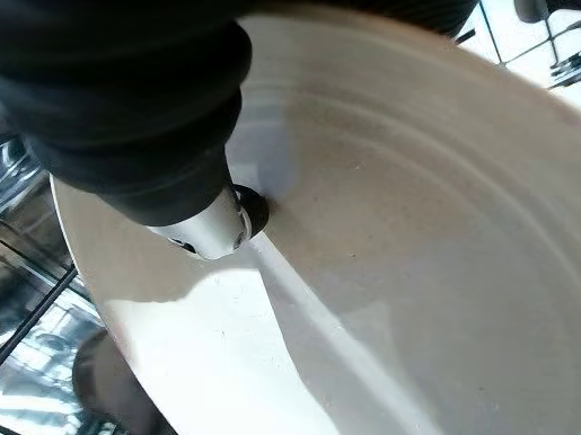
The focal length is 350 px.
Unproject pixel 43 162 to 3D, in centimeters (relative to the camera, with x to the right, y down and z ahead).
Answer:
(-4.4, -1.0, 6.5)

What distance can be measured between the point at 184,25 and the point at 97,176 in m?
0.03

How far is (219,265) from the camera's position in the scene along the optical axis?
149 mm

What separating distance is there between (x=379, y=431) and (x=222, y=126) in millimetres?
135

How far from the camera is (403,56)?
6.3 centimetres

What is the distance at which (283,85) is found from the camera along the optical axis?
0.08 m

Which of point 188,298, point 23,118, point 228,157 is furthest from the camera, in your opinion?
point 188,298

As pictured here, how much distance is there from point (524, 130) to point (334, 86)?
0.122ft

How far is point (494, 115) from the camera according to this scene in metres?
0.06

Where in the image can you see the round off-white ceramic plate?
[437,316]

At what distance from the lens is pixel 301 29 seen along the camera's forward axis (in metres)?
0.07

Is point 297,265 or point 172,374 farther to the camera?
point 172,374

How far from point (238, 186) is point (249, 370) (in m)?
0.09

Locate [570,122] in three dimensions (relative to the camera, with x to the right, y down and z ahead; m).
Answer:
(0.043, -0.014, 0.054)

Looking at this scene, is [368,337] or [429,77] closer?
[429,77]

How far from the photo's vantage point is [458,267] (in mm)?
93

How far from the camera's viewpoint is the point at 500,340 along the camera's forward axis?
0.10 metres

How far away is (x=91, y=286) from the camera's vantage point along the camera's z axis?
0.573ft
